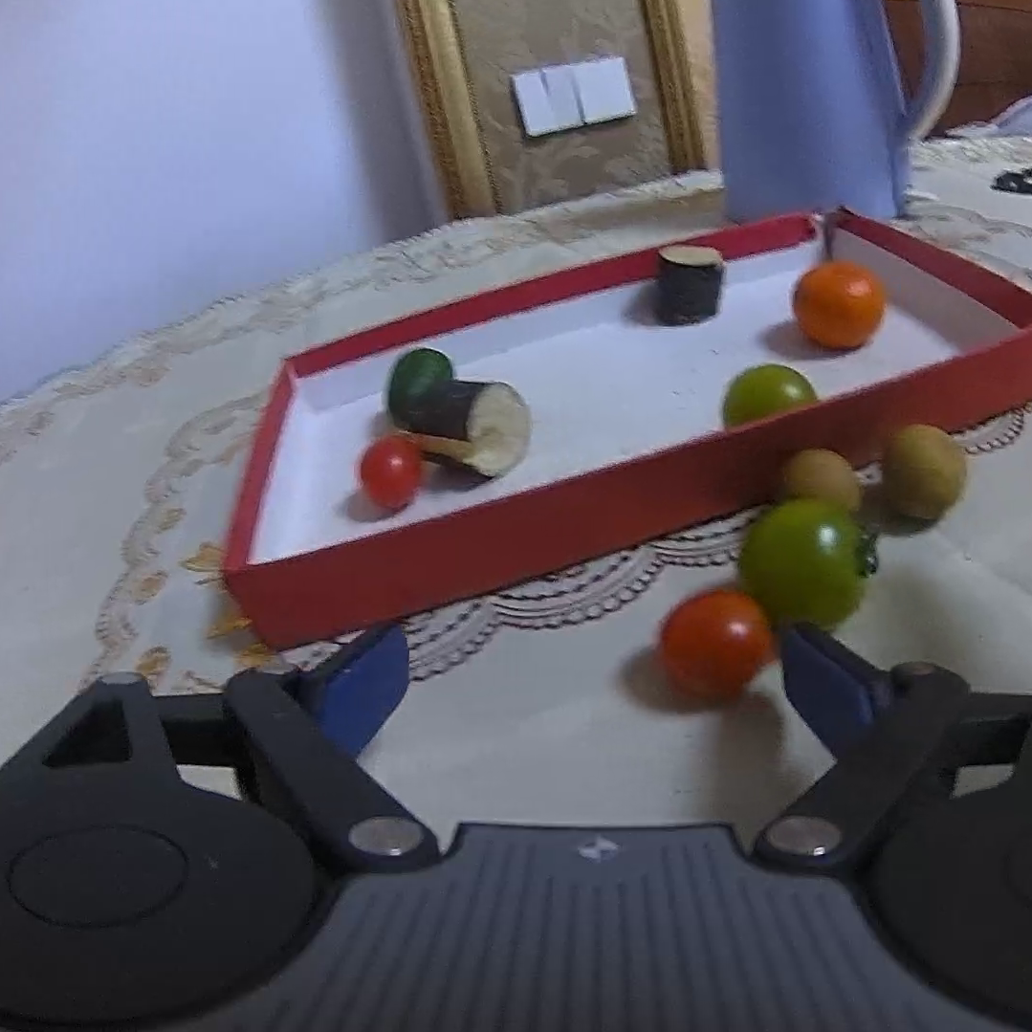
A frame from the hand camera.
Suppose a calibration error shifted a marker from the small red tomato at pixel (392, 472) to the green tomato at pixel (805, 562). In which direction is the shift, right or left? right
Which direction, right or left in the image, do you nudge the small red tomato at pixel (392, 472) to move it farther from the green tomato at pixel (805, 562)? left
